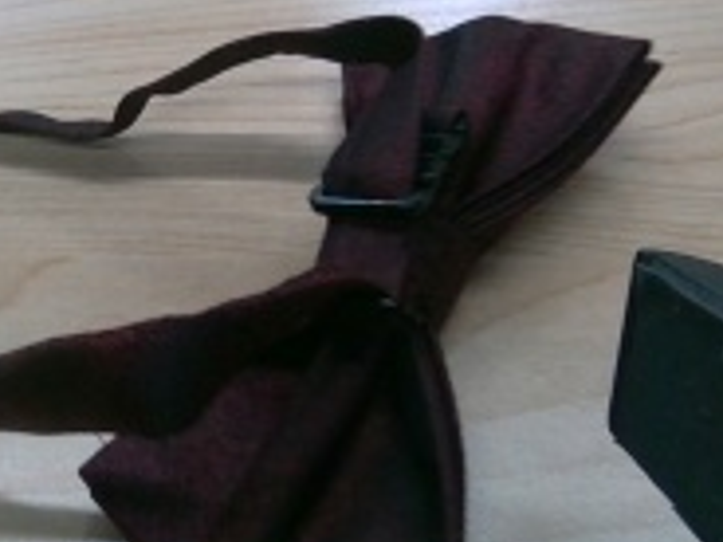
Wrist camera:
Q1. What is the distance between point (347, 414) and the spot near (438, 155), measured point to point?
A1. ~46 millimeters

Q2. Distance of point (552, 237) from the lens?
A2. ~161 millimeters

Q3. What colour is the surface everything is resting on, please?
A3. The surface is a light beige, wood-like colour.

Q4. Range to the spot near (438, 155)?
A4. ~144 millimeters

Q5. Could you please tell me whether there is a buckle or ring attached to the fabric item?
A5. Yes, there is.

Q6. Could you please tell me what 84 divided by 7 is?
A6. 84 divided by 7 is 12.

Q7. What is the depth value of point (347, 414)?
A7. ~128 millimeters

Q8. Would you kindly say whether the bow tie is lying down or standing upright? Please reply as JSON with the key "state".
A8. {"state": "lying down"}

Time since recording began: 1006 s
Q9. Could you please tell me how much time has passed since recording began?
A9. 1006 s

